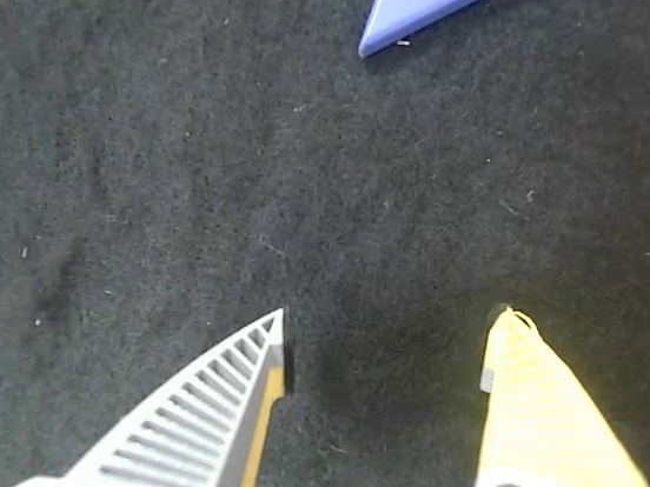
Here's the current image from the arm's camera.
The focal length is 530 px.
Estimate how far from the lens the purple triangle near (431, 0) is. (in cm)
13.5 cm
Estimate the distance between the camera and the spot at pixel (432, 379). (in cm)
13.7 cm
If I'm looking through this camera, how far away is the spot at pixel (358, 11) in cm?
14.3 cm
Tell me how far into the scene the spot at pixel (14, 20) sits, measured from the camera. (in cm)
15.3 cm
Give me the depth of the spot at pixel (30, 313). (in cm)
14.9 cm
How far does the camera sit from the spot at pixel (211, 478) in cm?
8.0 cm
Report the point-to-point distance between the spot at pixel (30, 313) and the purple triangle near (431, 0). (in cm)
13.6 cm
